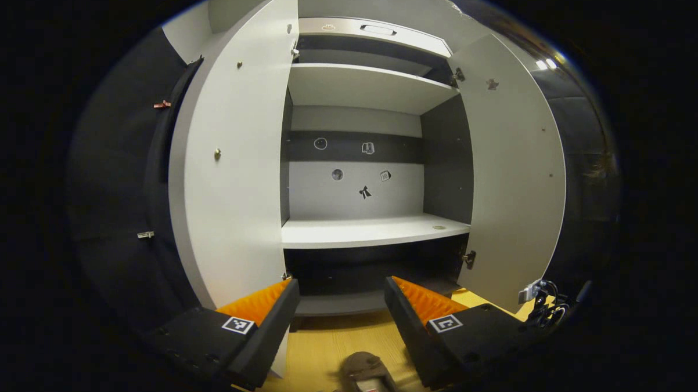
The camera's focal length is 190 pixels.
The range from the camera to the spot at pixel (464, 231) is 40.0cm.
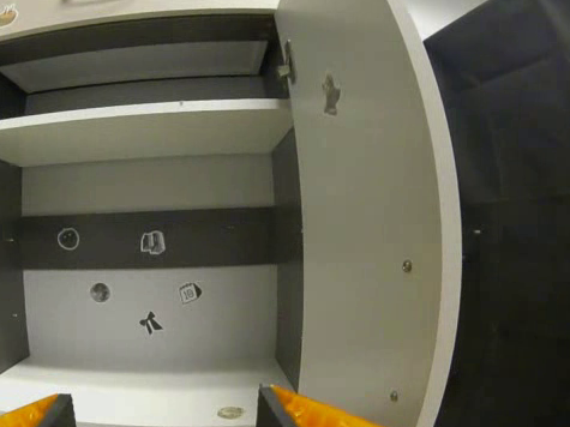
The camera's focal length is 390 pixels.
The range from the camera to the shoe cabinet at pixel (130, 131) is 51.5cm.
